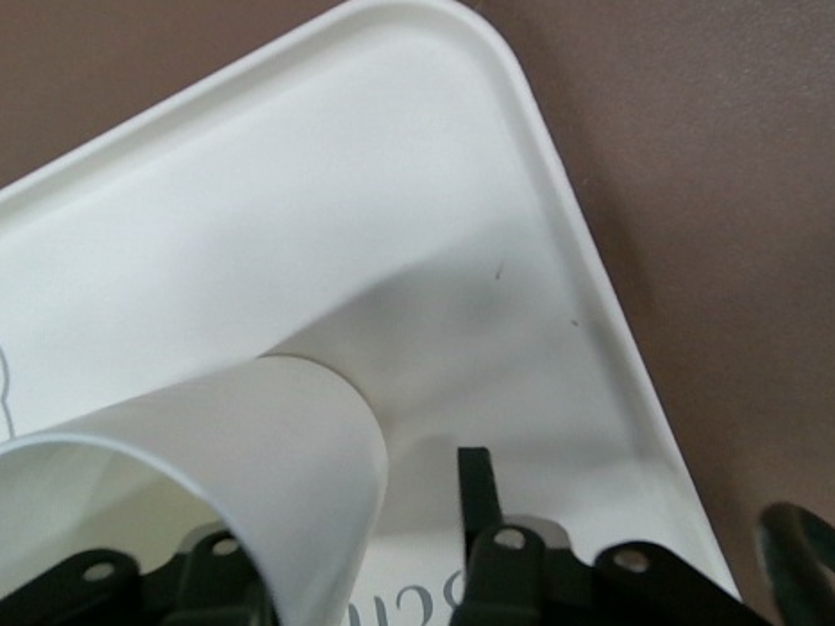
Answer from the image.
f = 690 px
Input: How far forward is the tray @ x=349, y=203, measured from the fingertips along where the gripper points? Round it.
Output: Approximately 3cm
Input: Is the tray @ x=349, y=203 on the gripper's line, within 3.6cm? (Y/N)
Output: N
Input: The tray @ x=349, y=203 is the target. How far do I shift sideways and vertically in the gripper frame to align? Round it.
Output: Left: 1cm, up: 6cm
